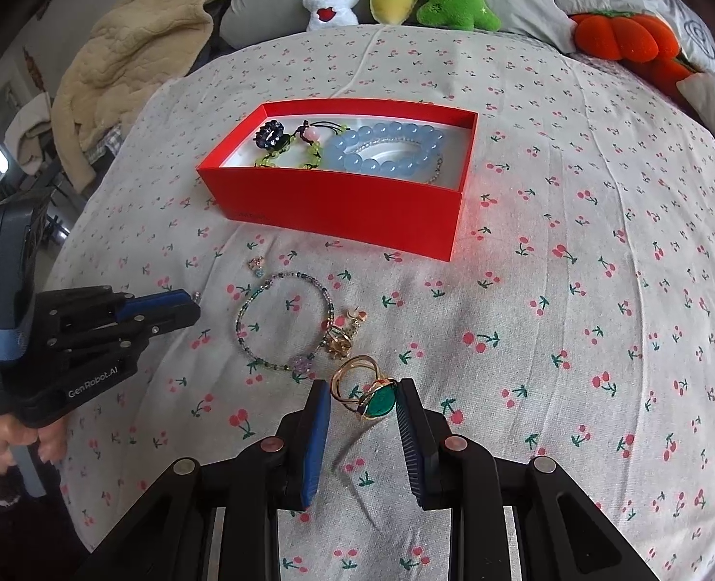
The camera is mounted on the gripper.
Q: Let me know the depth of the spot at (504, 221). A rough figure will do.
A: 0.18 m.
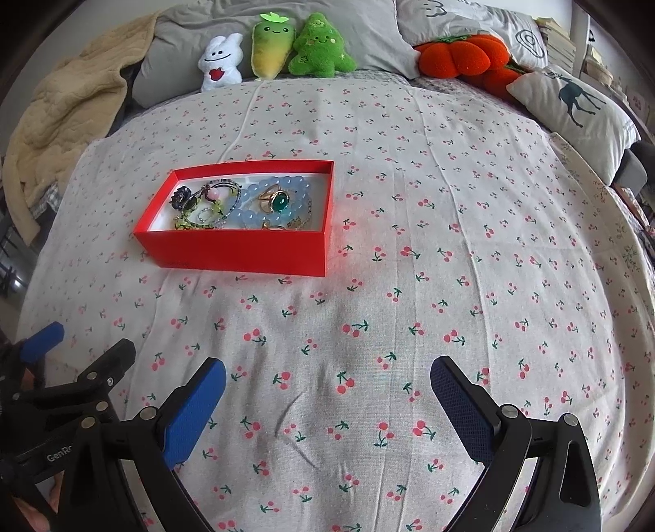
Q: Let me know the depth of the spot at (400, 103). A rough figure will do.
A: 0.34 m.
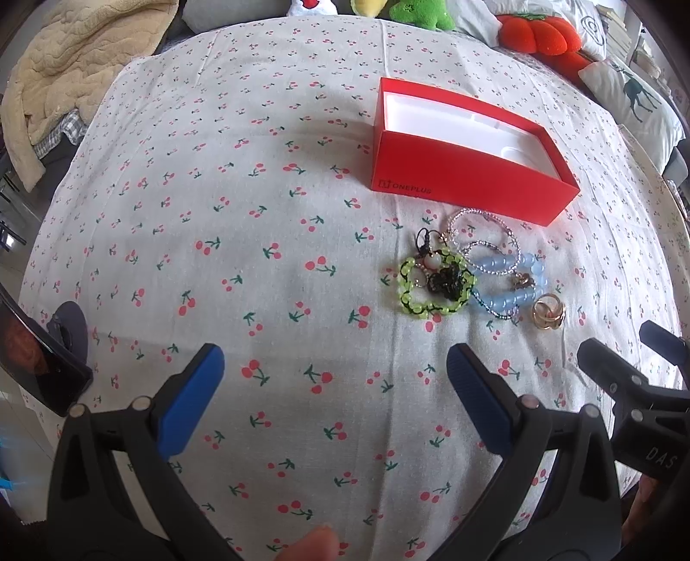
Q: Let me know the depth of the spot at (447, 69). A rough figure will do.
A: 0.28 m.
